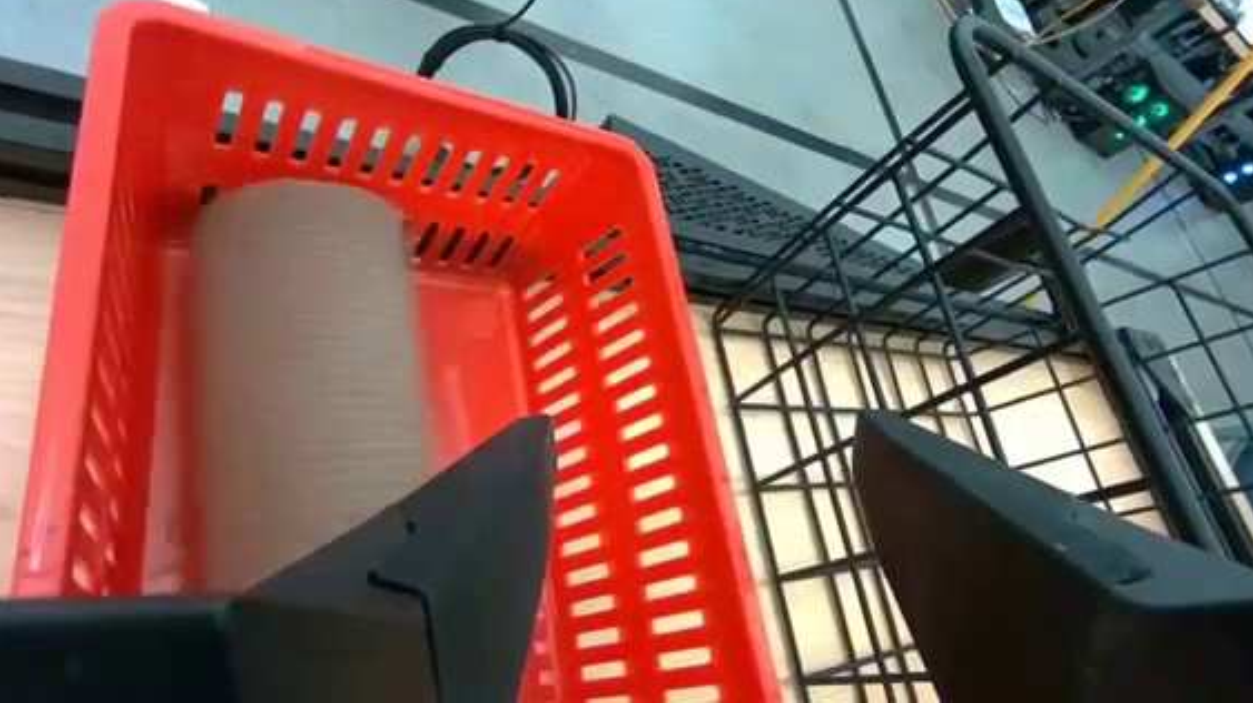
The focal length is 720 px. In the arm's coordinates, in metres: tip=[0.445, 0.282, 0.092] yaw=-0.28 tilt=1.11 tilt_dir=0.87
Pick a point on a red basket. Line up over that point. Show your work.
Red basket: at (593, 303)
Going straight down, the gripper lands at: (455, 556)
Error right in the picture ≈ 0.011 m
Error up in the picture ≈ 0.056 m
Picture right, in the arm's axes = (cos(yaw), sin(yaw)) = (cos(-0.28), sin(-0.28)) = (0.961, -0.276)
Picture up, in the arm's axes = (-sin(yaw), cos(yaw)) = (0.276, 0.961)
Move = error right * picture right + error up * picture up = 0.011 * (0.961, -0.276) + 0.056 * (0.276, 0.961) = (0.026, 0.051) m
New position = tip + move = (0.445, 0.282) + (0.026, 0.051) = (0.471, 0.333) m
Length of the move = sqrt(0.026^2 + 0.051^2) = 0.057 m
Lined up before moving (within 0.02 m)? 0.057 >= 0.02, so no
